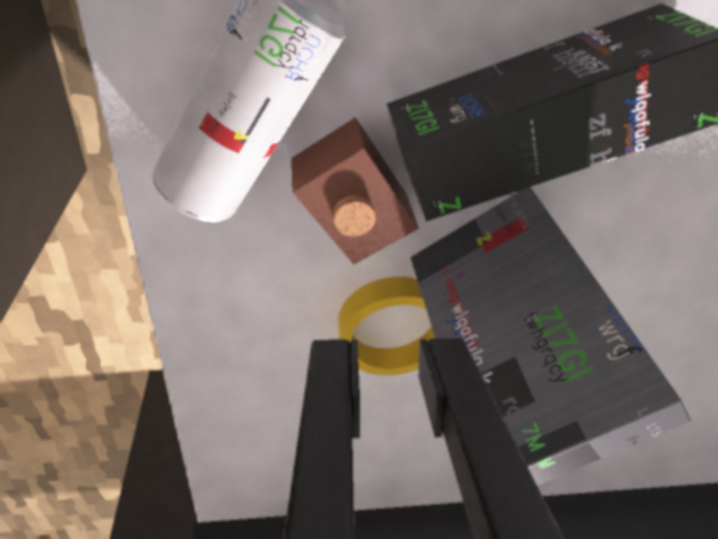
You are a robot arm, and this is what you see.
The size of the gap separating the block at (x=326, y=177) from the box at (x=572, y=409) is 0.050 meters.
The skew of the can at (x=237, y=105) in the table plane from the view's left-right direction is 55°.
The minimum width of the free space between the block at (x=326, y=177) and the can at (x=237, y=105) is 0.019 meters.
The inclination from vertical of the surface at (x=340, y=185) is 90°.
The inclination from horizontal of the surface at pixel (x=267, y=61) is 9°.
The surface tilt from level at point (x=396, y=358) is 90°.
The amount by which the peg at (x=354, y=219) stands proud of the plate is 0.008 meters.
